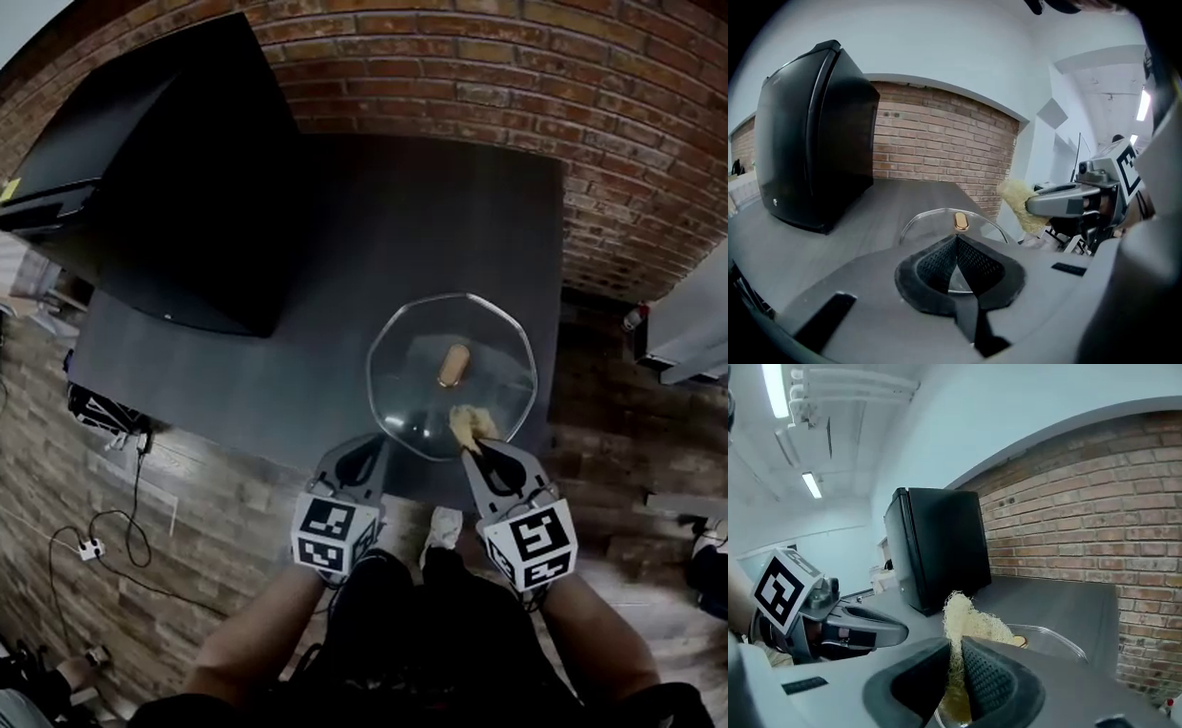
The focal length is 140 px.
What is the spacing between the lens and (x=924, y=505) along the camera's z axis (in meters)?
0.534

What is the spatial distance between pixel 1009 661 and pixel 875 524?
431.5 cm

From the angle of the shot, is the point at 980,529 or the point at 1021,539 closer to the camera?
the point at 980,529

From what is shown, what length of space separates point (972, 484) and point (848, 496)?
14.617 feet

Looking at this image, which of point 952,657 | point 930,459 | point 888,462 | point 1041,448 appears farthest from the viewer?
point 888,462

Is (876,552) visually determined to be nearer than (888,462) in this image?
No

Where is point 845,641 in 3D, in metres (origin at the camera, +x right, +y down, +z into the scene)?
(-0.127, 0.105, 0.120)

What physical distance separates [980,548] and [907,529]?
0.344 meters

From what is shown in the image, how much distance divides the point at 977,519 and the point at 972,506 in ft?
0.203

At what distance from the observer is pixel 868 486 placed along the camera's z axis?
3.635m

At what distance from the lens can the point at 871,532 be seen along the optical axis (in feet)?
13.367

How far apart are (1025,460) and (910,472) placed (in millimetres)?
1230

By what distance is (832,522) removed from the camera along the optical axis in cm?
344.7

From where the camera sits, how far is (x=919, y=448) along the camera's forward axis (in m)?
1.276

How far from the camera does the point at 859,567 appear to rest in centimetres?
379.5

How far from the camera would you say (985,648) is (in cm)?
7.8

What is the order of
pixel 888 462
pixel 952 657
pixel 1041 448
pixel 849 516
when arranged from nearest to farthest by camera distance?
pixel 952 657, pixel 1041 448, pixel 888 462, pixel 849 516

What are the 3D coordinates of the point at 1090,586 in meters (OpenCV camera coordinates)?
(0.559, 0.151, 0.438)

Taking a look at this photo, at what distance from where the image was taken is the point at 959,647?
0.092 metres

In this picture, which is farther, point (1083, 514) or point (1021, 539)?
point (1021, 539)

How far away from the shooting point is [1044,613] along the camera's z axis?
0.367 meters

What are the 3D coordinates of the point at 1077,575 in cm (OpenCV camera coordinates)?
(56.4, 12.0, 52.8)

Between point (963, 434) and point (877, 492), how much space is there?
2.892 metres
